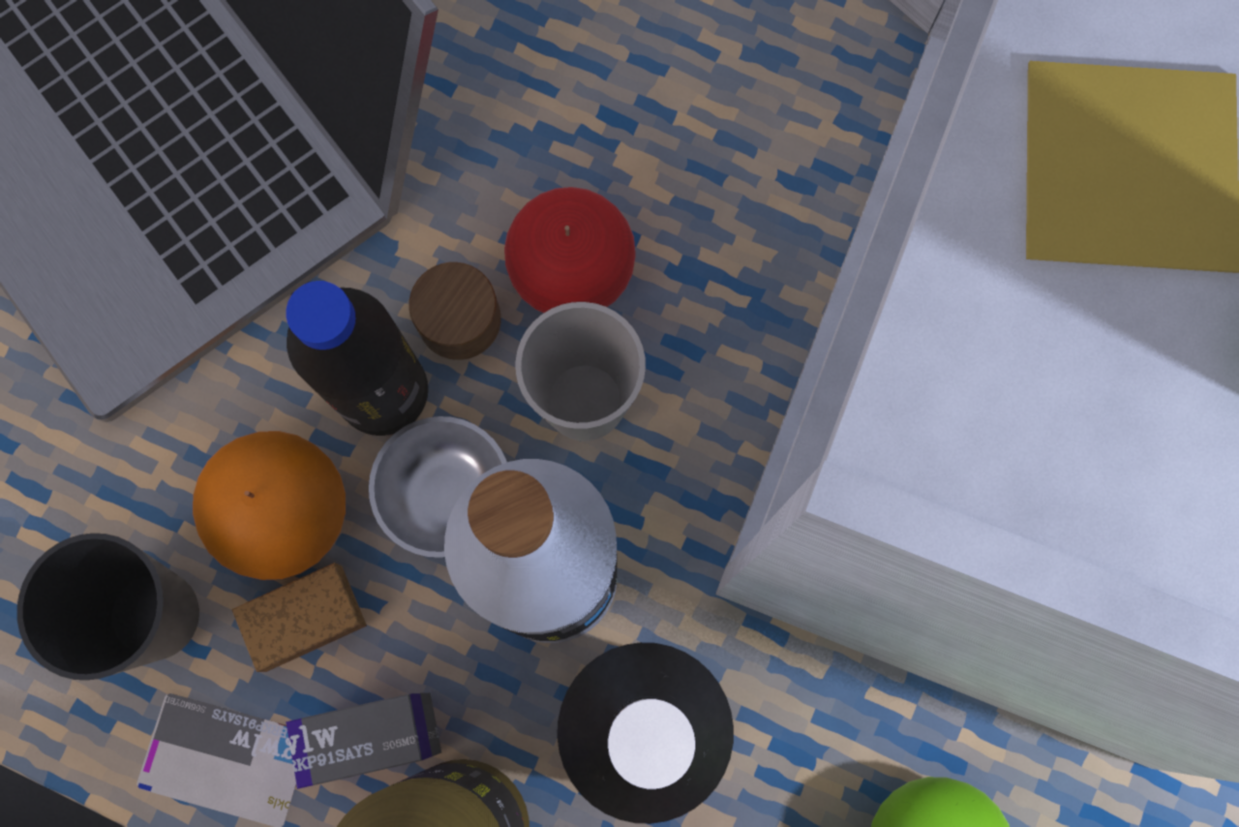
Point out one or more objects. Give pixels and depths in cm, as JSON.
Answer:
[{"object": "bottle", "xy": [533, 550], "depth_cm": 49.3}, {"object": "card", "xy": [220, 760], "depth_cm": 75.7}]

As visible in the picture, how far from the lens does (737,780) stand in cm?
75.5

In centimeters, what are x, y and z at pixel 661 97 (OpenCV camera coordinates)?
(2.6, -19.5, 83.5)

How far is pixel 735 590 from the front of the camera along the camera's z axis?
27.87 inches

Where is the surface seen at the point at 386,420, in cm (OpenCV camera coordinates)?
(-13.1, 0.4, 75.7)

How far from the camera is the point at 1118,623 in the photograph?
1.289 feet

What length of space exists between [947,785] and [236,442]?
1.378 feet

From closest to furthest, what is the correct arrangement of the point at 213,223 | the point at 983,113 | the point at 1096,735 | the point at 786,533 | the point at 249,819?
the point at 983,113, the point at 786,533, the point at 1096,735, the point at 249,819, the point at 213,223

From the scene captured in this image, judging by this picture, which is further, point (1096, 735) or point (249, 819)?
point (249, 819)

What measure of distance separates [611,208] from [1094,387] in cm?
39.9

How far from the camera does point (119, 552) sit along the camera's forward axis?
0.72m

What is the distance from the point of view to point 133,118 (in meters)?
0.82

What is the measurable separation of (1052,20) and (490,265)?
44.2cm

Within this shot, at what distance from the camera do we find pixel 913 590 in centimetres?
46.5

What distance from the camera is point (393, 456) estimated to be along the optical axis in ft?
2.54

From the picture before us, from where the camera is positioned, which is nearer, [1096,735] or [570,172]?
[1096,735]

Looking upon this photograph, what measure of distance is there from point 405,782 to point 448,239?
353 mm

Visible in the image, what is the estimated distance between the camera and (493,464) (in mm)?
776
